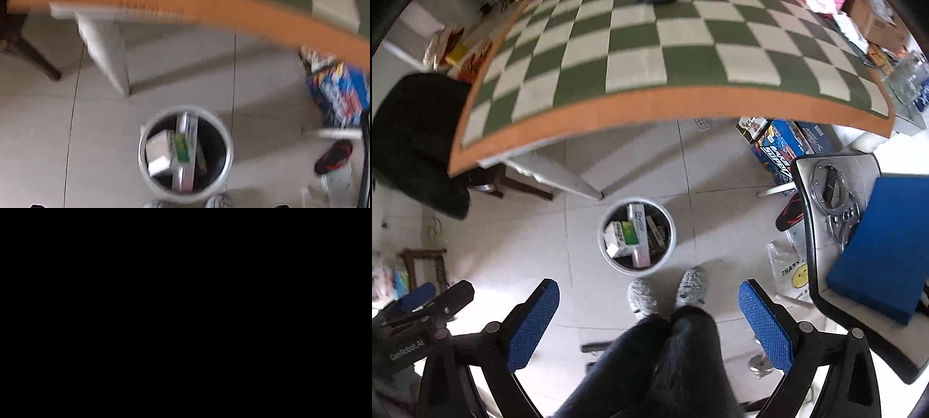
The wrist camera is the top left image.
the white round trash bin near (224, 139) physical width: 25.6 cm
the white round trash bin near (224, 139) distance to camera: 69.5 cm
